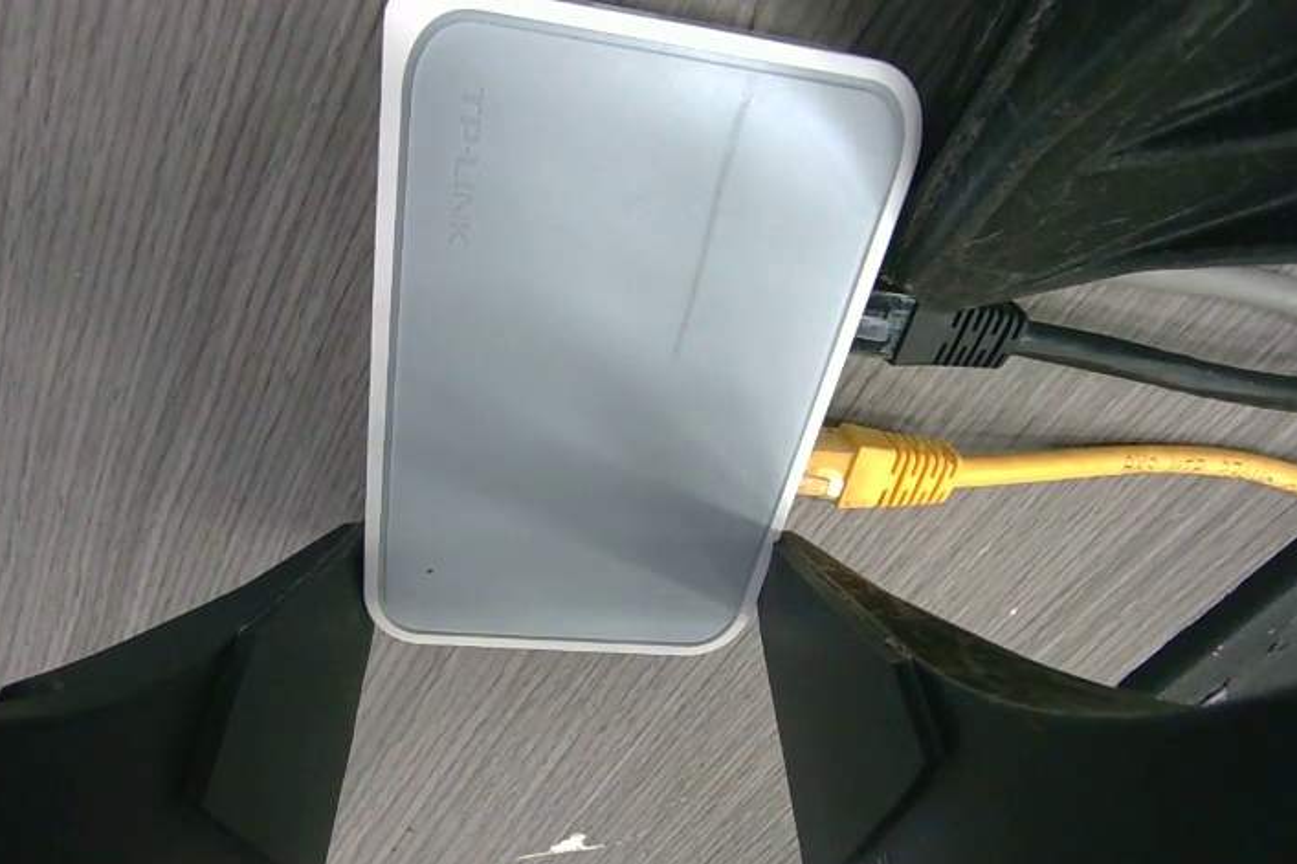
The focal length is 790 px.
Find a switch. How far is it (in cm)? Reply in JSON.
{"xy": [626, 331], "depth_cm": 11.4}
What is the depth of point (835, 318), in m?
0.116
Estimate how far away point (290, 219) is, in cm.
12.1
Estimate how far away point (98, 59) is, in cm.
10.7
